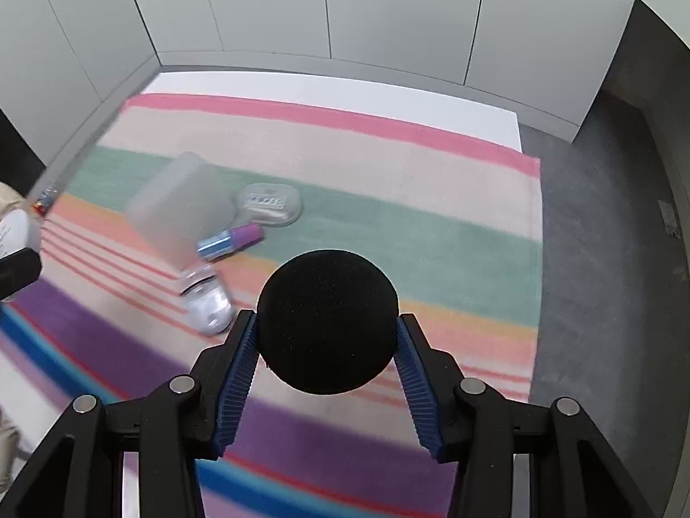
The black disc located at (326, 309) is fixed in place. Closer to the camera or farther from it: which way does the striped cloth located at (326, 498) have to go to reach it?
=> closer
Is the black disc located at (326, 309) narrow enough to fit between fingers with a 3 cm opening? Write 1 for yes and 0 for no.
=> 0
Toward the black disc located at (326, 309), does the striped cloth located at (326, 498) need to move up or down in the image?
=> up
